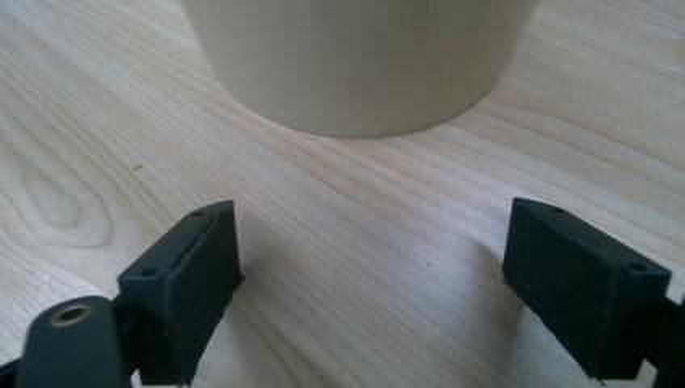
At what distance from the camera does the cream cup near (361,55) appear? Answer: It's about 3.8 inches away.
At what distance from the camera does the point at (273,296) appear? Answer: It's about 3.9 inches away.
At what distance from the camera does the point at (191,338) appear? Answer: It's about 2.3 inches away.
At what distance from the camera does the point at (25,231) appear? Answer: It's about 4.3 inches away.
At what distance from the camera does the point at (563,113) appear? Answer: It's about 5.2 inches away.
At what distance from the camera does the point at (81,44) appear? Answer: It's about 6.0 inches away.
